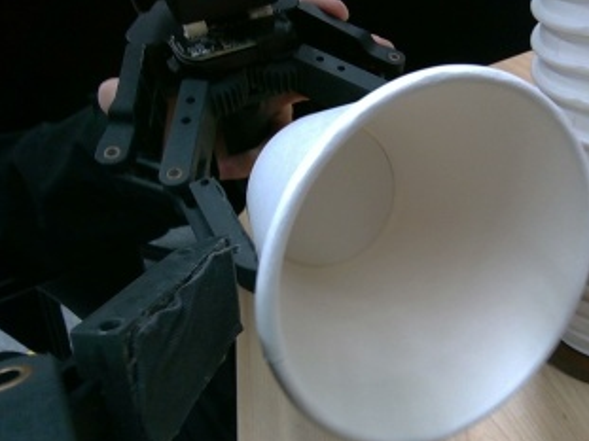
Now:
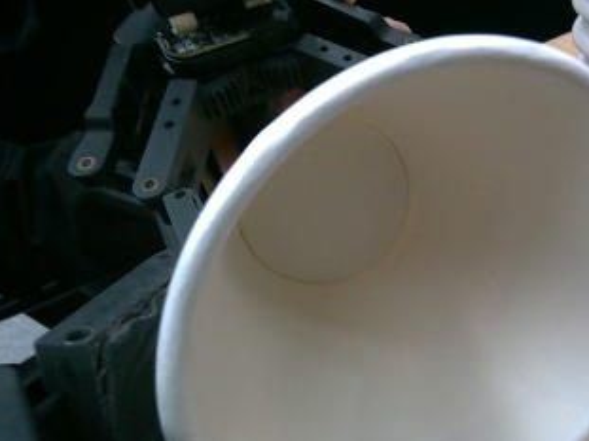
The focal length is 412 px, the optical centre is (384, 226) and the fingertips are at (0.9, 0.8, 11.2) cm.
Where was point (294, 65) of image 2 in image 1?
[293, 71]
